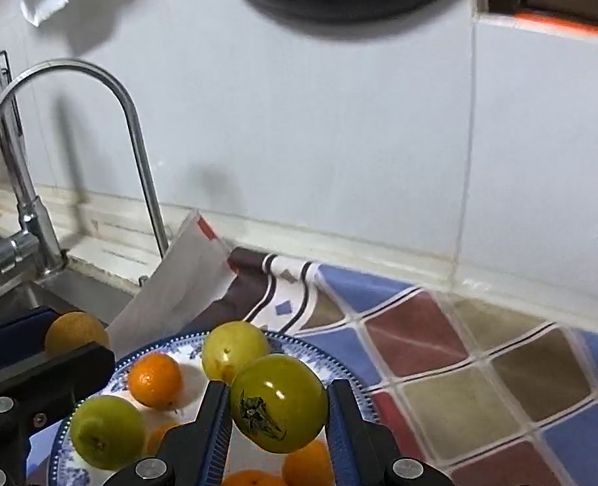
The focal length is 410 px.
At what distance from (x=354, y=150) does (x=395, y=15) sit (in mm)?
110

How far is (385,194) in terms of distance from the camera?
311 mm

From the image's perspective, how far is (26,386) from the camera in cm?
9.8

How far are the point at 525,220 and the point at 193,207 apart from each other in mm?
324

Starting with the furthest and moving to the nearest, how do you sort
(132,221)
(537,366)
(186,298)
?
(132,221) → (186,298) → (537,366)

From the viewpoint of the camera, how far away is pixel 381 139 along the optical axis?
292mm

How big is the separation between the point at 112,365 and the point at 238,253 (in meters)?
0.246

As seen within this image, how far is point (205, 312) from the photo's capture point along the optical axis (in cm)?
35.2

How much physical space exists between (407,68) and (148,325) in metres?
0.277

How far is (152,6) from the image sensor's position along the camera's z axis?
0.327 metres

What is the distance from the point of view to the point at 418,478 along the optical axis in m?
0.069

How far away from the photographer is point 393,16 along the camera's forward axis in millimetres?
239

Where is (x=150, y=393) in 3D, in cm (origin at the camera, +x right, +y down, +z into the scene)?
(-9.8, 9.8, 24.2)

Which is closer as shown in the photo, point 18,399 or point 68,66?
point 18,399

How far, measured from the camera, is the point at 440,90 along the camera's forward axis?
0.828 feet

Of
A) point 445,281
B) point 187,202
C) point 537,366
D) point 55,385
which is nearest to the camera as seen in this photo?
point 55,385

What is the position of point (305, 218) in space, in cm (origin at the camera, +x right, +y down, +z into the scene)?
(0.6, -2.1, 36.0)

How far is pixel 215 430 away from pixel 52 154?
0.599 m

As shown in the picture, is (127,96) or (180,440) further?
(127,96)

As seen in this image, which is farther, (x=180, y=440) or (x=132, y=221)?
(x=132, y=221)

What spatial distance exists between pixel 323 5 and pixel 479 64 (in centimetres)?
10.9

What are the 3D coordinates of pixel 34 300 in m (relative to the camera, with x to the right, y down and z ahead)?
(-0.334, 0.065, 0.433)

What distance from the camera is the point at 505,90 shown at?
22.9 cm
